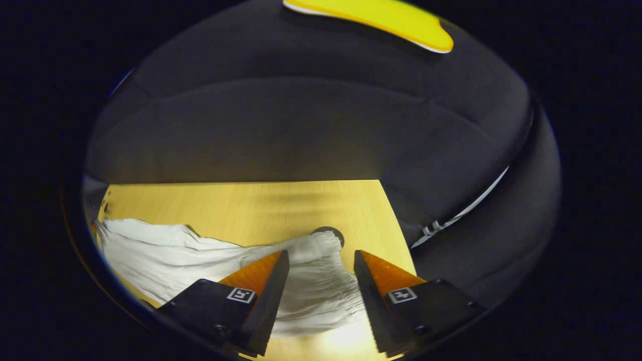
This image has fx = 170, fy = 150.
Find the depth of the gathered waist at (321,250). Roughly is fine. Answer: 201 millimetres
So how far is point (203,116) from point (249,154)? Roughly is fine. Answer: 108 millimetres
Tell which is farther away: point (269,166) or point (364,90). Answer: Point (269,166)
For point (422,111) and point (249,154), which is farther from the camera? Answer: Point (249,154)
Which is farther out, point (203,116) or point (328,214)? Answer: Point (328,214)
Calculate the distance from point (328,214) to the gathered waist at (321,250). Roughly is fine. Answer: 76 millimetres
